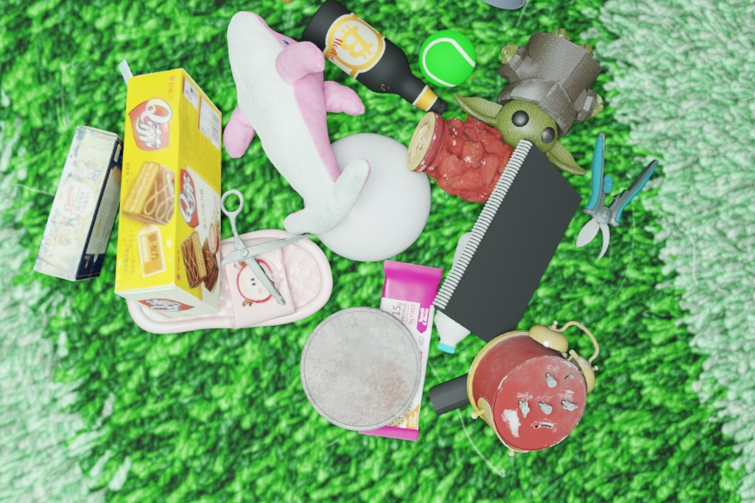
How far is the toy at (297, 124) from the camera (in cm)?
86.7
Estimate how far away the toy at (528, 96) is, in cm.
92.7
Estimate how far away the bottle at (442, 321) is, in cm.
91.0
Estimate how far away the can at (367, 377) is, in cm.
87.4
